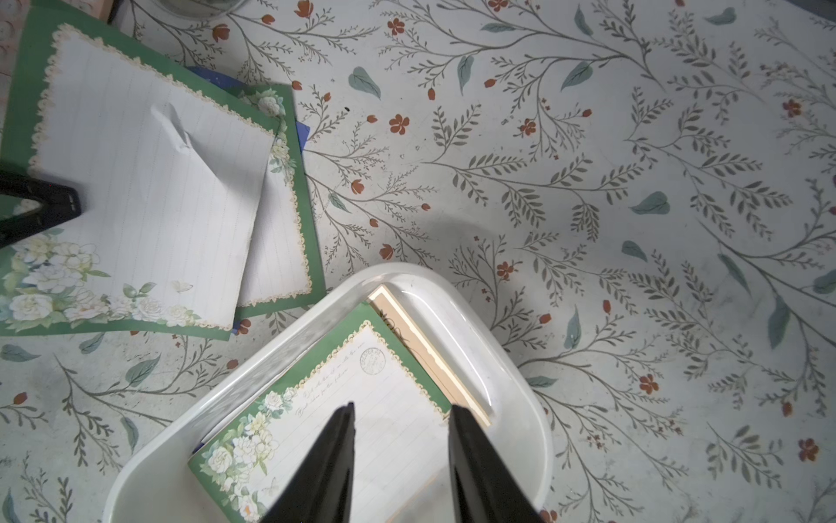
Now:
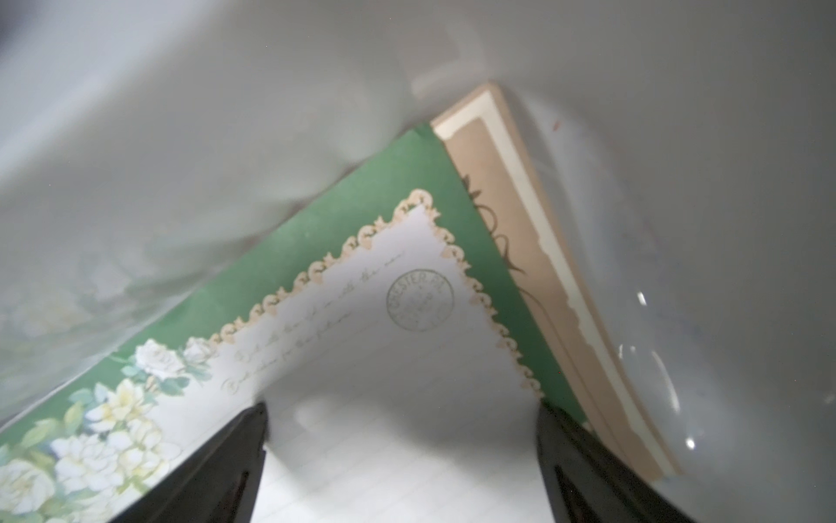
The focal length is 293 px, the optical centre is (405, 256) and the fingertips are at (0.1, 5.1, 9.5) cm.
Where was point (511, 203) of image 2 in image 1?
[398, 317]
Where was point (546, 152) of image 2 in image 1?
[409, 296]
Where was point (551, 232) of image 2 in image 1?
[418, 325]
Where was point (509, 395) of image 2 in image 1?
[416, 399]
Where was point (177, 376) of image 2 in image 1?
[279, 409]
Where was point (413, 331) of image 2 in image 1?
[372, 374]
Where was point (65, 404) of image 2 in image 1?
[237, 422]
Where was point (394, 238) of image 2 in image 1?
[360, 337]
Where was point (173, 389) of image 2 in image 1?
[276, 415]
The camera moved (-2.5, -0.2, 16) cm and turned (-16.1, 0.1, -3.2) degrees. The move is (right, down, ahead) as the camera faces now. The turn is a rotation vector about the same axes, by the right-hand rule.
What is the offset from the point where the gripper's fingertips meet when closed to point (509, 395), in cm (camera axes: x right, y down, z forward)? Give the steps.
Match in image 1: (416, 399)
Lens distortion: small
Without the rotation = (416, 399) rotated by (16.1, -0.1, 3.2) degrees = (409, 308)
Shift in x = 409 - 509 = -100 px
Pixels from centre = 409 - 405 = 4 px
Depth = (focal length * move right - pixels from centre * move ahead) / shift = (293 * (-2.5) - 4 * 16) / (-100) = (-732.5 - 64) / (-100) = -796.5 / (-100) = 8.0 cm
Right of the camera ~ 2.8 cm
Down from the camera ~ 3.5 cm
Offset = (right, down, depth) - fingertips = (2.8, 3.5, 8.0) - (0.1, 5.1, 9.5) = (2.7, -1.6, -1.5) cm
Between the fingers? no
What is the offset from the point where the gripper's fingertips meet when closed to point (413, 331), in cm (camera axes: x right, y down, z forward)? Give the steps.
Match in image 1: (372, 374)
Lens distortion: small, but non-square pixels can throw off triangulation
Depth by eye ~ 8.5 cm
Right of the camera ~ 0.2 cm
Down from the camera ~ 2.0 cm
Offset = (right, down, depth) - fingertips = (0.2, 2.0, 8.5) - (0.1, 5.1, 9.5) = (0.1, -3.1, -1.0) cm
Between the fingers? no
